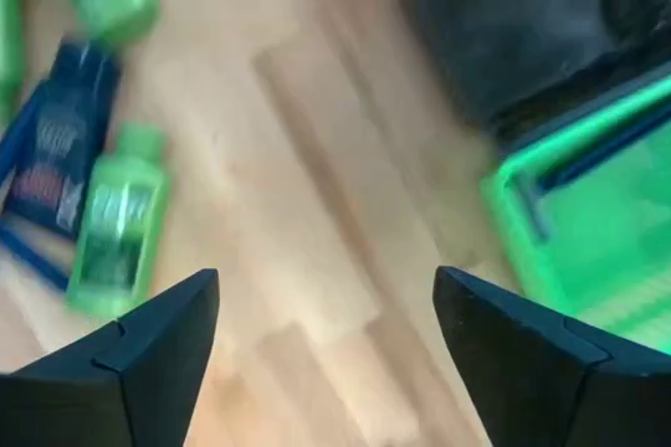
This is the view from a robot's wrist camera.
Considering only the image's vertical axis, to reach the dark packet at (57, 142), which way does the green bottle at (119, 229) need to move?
up

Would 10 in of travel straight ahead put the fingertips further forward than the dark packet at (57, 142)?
yes

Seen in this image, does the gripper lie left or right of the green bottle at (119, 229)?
right

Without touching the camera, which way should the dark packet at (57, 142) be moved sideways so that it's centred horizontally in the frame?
right

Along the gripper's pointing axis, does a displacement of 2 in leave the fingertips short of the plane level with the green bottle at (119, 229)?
yes

